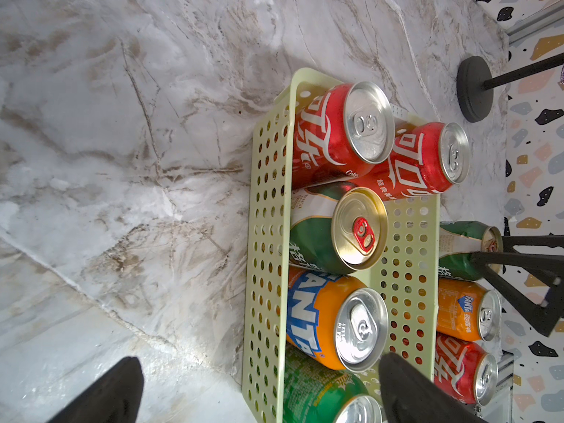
Suppose the photo fades out column by column, beginning on the right. Is the orange can seen at 469,304 gone before the middle of the picture?
Options: yes | no
yes
If the orange can seen at 469,304 had to be moved to sit on the centre marker, should it go right or left?
Options: right | left
left
Suppose the image is cut down the middle and the two halves trade places. Would the red can seen at 464,367 then sit in the left-hand half?
Options: no | yes
yes
Which is nearer to bumping into the bottom border of the picture: the orange can seen at 469,304 or the dark green can seen at 464,236?
Options: the dark green can | the orange can
the orange can
